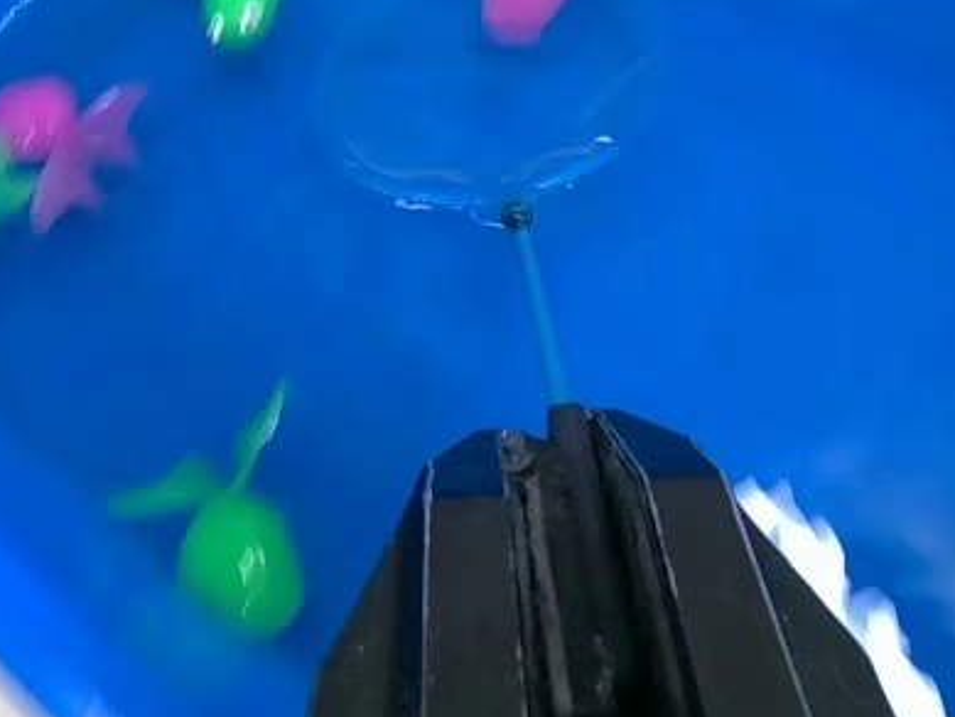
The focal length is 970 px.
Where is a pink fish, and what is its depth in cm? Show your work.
Location: (35, 116)
Endpoints: (23, 161), (142, 97)
Size in the image = √((142 - 23)² + (161 - 97)²) = 135 px
Physical size ≈ 2.7 cm
Depth = focal length × physical size / size in the image = 970 × 2.7 / 135 = 19.4 cm
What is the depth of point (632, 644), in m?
0.07
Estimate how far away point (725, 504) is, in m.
0.07
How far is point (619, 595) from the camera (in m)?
0.07
